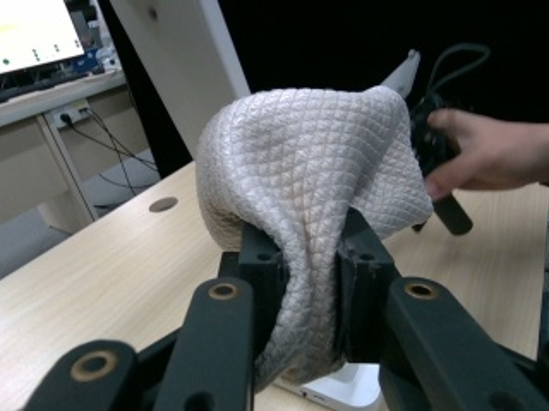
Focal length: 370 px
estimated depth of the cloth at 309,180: 9 centimetres
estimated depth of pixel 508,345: 29 centimetres
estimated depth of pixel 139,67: 152 centimetres
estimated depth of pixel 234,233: 12 centimetres
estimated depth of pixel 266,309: 8 centimetres
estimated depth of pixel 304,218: 9 centimetres
